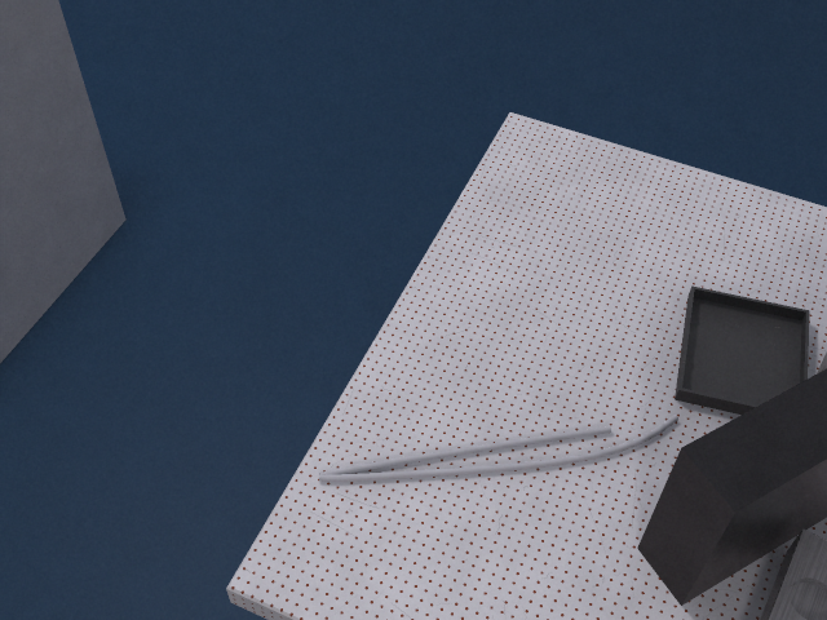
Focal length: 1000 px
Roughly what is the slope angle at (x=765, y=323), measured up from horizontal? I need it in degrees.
0
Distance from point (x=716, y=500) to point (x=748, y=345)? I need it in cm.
28
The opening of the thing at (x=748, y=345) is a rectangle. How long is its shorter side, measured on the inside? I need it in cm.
10
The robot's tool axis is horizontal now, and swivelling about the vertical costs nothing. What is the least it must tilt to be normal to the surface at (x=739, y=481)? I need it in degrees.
90
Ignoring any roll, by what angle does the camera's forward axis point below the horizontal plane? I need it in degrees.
52
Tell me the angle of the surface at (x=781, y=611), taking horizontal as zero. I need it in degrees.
1
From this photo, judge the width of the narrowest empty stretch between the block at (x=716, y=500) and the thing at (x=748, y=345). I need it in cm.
3
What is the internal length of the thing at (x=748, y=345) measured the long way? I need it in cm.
11
